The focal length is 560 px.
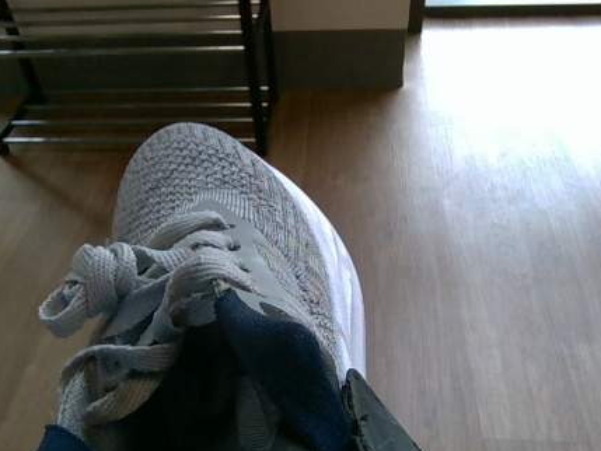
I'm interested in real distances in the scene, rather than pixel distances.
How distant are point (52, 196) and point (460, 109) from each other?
0.785m

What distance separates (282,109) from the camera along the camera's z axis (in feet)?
3.779

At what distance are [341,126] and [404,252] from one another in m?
0.372

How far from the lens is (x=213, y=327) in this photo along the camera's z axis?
0.113 m

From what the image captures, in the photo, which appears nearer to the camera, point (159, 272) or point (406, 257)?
point (159, 272)

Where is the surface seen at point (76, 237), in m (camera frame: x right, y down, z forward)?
(-0.354, 0.019, 0.871)

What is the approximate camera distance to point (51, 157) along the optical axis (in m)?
1.055

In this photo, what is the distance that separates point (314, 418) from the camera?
76 mm

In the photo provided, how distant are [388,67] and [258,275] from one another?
1091 mm

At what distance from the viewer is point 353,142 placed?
104.8cm

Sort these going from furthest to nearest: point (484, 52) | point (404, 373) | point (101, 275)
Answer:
1. point (484, 52)
2. point (404, 373)
3. point (101, 275)

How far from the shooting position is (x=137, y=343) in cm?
11.7

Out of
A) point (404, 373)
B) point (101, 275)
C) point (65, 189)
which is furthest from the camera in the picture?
point (65, 189)

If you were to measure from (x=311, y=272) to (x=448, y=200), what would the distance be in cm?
78.5

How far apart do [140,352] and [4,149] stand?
1.114 metres

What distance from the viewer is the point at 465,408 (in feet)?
2.048

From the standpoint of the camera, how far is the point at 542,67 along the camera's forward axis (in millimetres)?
1246

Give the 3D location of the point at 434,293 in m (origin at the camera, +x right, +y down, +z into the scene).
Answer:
(0.180, 0.092, 0.750)

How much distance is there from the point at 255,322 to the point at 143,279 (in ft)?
0.166

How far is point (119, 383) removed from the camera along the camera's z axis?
113mm

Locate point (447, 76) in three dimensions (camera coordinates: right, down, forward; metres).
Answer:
(0.317, -0.321, 1.236)

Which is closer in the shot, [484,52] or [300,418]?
[300,418]

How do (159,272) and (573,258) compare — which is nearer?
(159,272)
